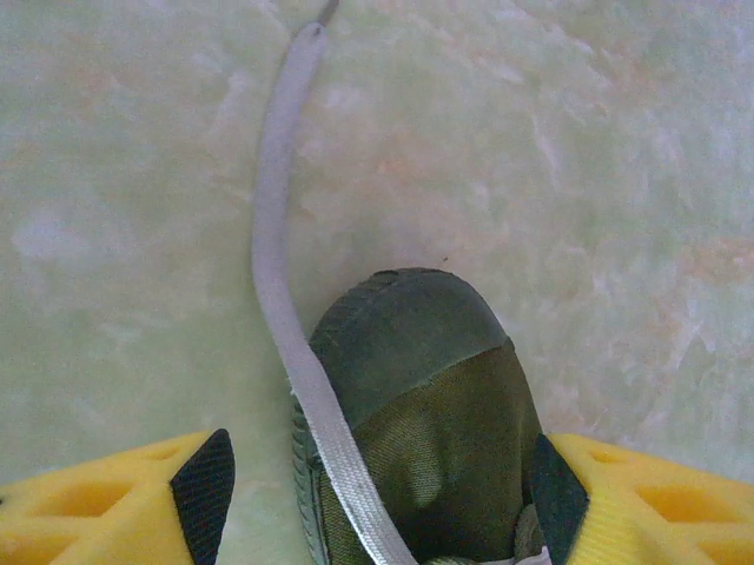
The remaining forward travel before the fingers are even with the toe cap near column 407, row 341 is 5.8 centimetres.
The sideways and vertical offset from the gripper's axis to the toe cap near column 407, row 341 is 0.8 centimetres right and 2.2 centimetres down.
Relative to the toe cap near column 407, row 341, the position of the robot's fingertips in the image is lower.
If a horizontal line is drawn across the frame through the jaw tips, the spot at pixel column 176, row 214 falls above it.
